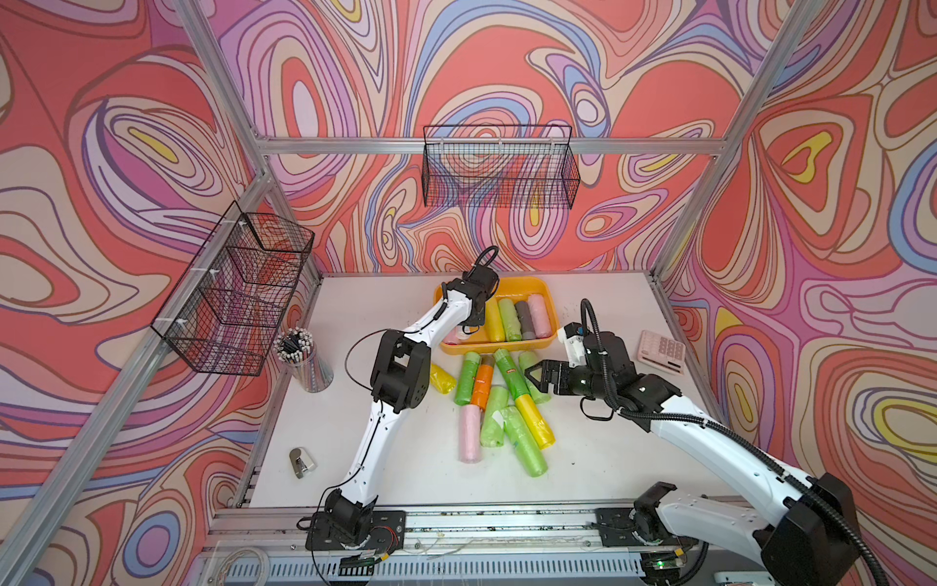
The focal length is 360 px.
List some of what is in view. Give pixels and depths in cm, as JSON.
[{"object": "dark grey trash bag roll", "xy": [526, 326], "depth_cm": 104.1}, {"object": "large green trash bag roll", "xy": [529, 454], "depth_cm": 81.4}, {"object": "pink trash bag roll", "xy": [470, 416], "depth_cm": 86.8}, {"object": "pencil holder cup with pencils", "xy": [295, 346], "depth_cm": 87.2}, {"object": "small metal clip", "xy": [298, 457], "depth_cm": 82.0}, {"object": "orange trash bag roll", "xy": [479, 397], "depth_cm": 91.8}]
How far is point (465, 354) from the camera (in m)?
0.997
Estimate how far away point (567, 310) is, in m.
1.126
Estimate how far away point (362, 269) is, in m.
1.247
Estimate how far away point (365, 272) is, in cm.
125.0
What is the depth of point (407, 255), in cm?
120.0
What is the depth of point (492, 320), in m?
1.033
